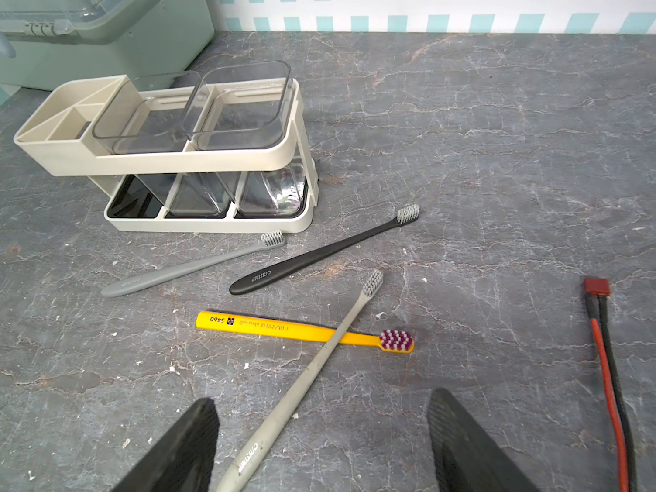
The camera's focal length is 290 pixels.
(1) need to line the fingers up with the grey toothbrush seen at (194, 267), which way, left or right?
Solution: left
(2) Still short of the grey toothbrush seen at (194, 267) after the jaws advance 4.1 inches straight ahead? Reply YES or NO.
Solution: YES.
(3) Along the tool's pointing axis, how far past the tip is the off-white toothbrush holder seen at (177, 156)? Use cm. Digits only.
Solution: 16.8
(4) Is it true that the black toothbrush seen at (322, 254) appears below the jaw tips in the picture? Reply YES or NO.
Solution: NO.
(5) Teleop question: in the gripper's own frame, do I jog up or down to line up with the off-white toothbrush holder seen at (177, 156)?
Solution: up
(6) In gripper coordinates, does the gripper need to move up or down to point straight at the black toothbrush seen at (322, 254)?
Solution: down
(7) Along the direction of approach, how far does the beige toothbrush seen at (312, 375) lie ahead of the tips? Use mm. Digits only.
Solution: 93
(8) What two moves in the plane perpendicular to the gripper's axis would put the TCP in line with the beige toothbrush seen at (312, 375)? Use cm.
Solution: 0.5 left; 8.3 down
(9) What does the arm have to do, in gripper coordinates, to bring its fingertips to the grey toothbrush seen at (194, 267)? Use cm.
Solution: 12.1 left; 5.1 down; 18.6 forward
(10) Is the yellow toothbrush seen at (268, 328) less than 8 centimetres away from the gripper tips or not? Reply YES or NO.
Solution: NO.
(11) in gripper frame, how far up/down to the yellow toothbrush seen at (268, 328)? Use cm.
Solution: 7.0 down
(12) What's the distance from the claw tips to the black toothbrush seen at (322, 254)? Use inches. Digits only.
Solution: 7.2
